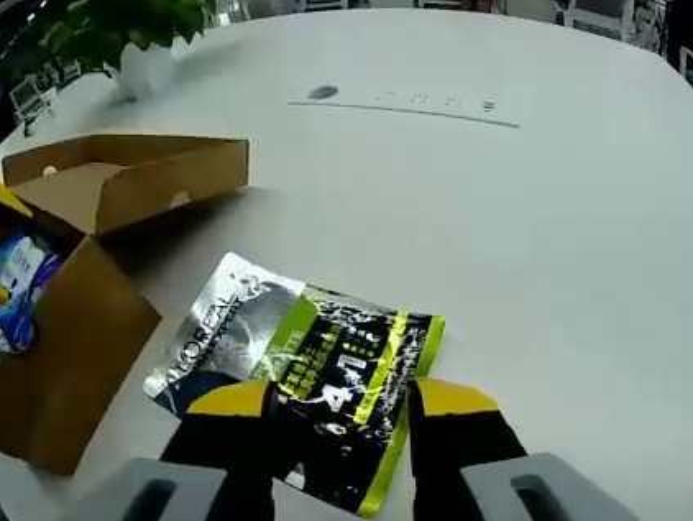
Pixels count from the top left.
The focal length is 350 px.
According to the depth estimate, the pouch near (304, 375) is 18.9 centimeters from the camera.
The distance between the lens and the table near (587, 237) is 21.8 centimeters.
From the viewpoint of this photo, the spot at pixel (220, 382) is 19.2 centimeters away.
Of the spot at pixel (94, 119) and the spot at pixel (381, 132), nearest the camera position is the spot at pixel (381, 132).
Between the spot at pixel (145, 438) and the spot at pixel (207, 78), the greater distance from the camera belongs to the spot at pixel (207, 78).
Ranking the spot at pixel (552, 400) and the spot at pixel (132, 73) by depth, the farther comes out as the spot at pixel (132, 73).
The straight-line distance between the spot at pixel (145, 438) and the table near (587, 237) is 33.8 centimeters.
